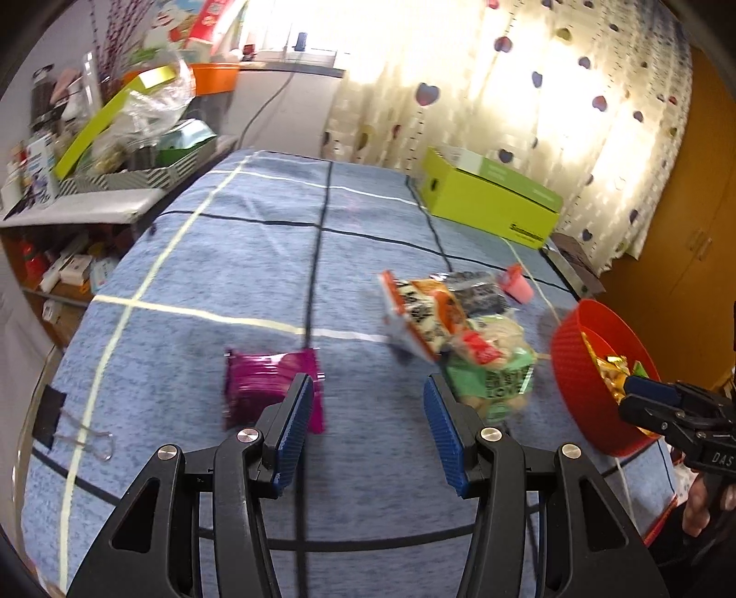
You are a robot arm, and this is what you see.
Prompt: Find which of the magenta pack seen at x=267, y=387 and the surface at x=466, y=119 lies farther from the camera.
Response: The surface at x=466, y=119 is more distant.

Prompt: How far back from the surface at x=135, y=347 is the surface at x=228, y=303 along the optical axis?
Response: by 0.06 m

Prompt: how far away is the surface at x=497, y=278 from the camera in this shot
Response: Approximately 0.36 m.

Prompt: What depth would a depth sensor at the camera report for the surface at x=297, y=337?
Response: 0.21 m.

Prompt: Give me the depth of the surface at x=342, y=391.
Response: About 0.19 m.

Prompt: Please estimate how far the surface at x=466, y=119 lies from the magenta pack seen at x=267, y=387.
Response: My estimate is 0.81 m.

